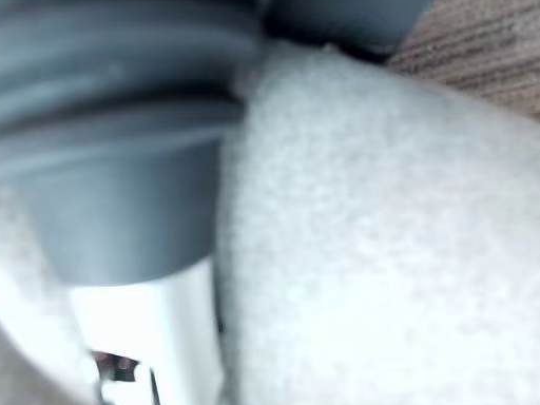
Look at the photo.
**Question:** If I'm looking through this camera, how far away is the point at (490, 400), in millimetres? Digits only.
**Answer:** 65

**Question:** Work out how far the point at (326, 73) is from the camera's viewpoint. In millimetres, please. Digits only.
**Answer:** 78

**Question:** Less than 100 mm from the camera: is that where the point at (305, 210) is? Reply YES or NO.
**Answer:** YES

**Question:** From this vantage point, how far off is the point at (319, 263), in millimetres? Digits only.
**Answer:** 74

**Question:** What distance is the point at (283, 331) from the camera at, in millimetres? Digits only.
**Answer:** 72

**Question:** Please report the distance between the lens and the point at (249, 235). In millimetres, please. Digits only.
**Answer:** 75

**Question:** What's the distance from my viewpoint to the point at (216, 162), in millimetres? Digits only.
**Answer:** 73

